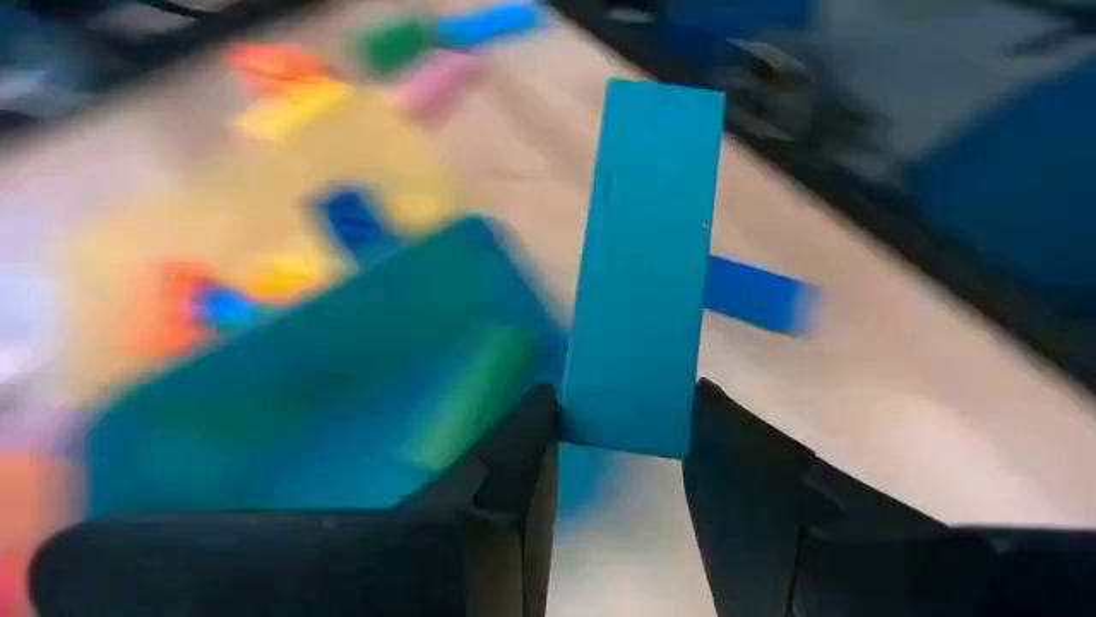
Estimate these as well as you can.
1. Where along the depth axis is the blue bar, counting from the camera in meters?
0.098 metres
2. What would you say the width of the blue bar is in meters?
0.022 metres
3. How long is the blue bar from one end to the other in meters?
0.067 metres
